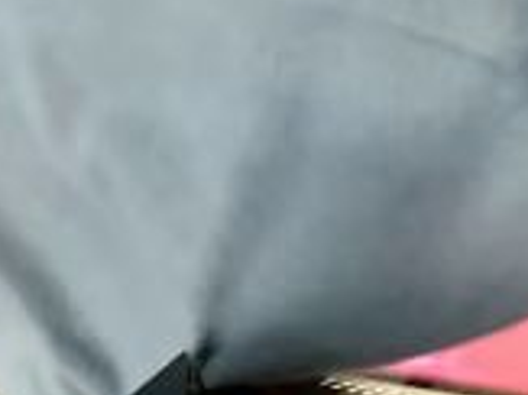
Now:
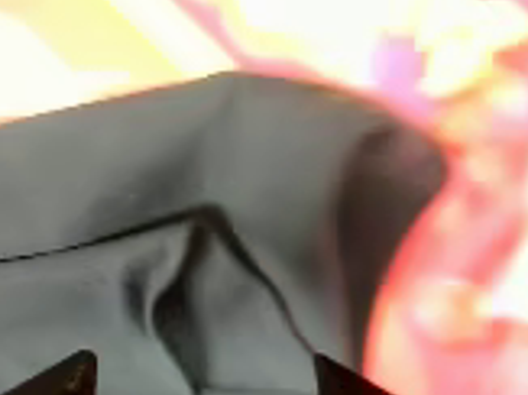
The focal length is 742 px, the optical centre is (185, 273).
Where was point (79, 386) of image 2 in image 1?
on the gripper
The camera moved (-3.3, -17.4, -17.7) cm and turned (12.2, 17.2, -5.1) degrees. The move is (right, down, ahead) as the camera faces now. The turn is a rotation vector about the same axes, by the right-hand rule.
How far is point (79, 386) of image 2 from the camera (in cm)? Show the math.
Match in image 1: it moves with the camera, so can't triangulate
Estimated depth ~ 14.6 cm
